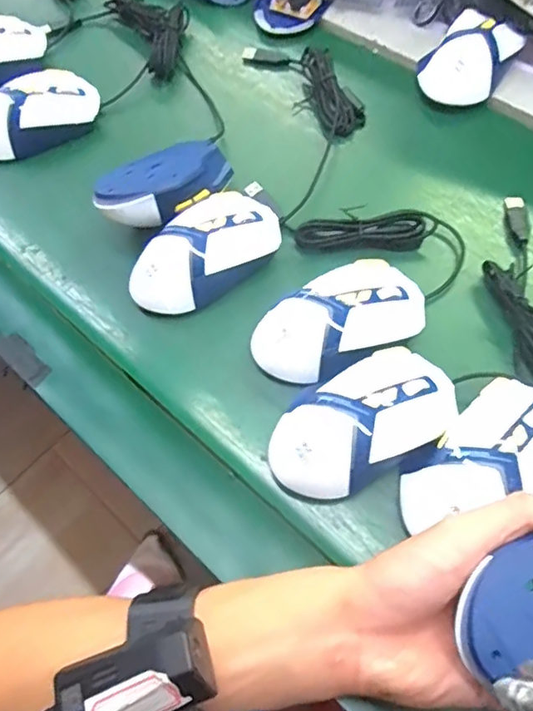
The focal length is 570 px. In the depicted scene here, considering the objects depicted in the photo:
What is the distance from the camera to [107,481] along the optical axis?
3.839 ft

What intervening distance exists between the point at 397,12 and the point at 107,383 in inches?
20.26

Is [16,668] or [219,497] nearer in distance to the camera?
[16,668]

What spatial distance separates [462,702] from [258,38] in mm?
628

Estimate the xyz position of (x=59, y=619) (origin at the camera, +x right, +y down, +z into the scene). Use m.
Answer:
(-0.114, 0.145, 0.312)

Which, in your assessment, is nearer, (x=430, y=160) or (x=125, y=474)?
(x=125, y=474)

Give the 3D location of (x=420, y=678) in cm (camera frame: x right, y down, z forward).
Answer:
(7.2, 15.2, 26.9)

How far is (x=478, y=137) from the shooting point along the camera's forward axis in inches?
22.39

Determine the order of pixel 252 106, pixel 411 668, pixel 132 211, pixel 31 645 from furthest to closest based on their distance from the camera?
pixel 252 106 > pixel 132 211 > pixel 31 645 > pixel 411 668

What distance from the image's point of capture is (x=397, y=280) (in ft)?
1.344

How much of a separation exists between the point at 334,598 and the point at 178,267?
246 mm

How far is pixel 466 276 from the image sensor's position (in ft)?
1.439

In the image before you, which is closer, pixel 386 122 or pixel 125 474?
pixel 125 474

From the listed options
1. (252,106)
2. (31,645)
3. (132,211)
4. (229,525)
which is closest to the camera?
(31,645)

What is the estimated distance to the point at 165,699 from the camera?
243 millimetres

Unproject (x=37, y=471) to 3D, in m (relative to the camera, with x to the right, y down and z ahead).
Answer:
(-0.479, 0.242, 1.183)

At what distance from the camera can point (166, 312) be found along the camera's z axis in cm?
42.7

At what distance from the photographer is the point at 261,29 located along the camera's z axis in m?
0.625

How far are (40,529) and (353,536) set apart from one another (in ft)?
3.233

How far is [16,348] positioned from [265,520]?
225 millimetres

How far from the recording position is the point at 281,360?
38.9 cm

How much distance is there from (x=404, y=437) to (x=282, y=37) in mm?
489

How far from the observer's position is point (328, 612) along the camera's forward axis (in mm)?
282
